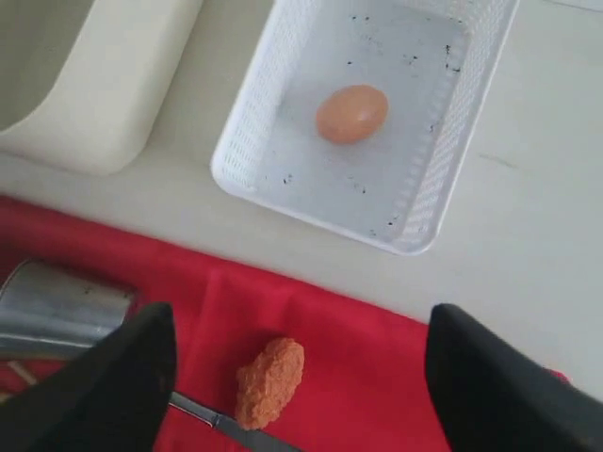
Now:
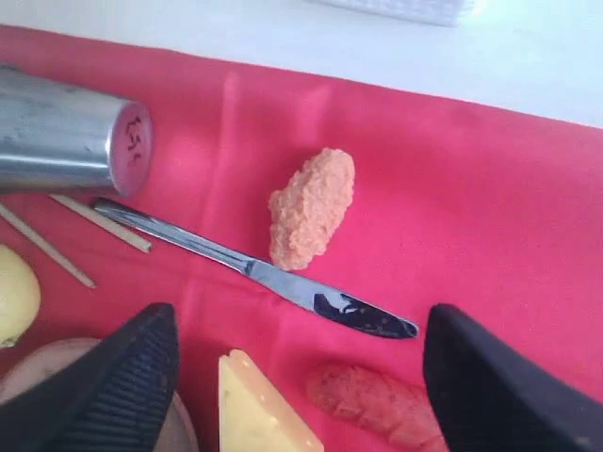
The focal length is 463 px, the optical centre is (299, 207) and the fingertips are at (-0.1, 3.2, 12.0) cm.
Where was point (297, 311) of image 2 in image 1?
out of view
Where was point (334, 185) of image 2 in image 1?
[288, 371]
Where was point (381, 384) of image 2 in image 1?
out of view
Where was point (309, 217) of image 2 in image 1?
[269, 396]
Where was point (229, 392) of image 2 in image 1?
out of view
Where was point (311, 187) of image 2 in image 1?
[272, 372]
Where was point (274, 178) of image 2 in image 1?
[242, 356]
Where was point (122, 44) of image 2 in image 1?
[124, 230]
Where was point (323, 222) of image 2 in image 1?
[279, 397]
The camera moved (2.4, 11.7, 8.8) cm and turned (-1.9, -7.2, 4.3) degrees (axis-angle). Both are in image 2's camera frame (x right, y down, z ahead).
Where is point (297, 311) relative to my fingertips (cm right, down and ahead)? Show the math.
Match in image 1: out of view, so can't triangulate
Estimated depth ≈ 26.4 cm
Right of the camera = (x - centre x) × depth / focal length = (297 - 299) × 26.4 / 463 = -0.1 cm
Down from the camera = (y - centre y) × depth / focal length = (311 - 207) × 26.4 / 463 = 5.9 cm
From the fingertips = (right, down, depth) - fingertips = (-0.1, 5.9, 26.4) - (-0.1, 3.2, 12.0) = (0.0, 2.7, 14.4) cm
Between the fingers? no
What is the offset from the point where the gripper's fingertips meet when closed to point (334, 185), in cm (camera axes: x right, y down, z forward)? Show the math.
Match in image 1: (288, 371)
Lens distortion: small
With the camera's turn undone = (288, 371) rotated by (1.9, 7.2, -4.3) degrees = (358, 353)
Parallax in y = 353 - 185 = 168 px
Pixels from centre = 353 - 207 = 146 px
Depth = (focal length × move down - pixels from centre × move ahead) / parallax = (463 × 11.7 - 146 × 8.8) / 168 = (5417.1 - 1284.8) / 168 = 4132.3 / 168 = 24.6 cm
Right of the camera = (x - centre x) × depth / focal length = (334 - 299) × 24.6 / 463 = 1.9 cm
Down from the camera = (y - centre y) × depth / focal length = (185 - 207) × 24.6 / 463 = -1.2 cm
From the fingertips = (right, down, depth) - fingertips = (1.9, -1.2, 24.6) - (-0.1, 3.2, 12.0) = (2.0, -4.4, 12.6) cm
Between the fingers? no
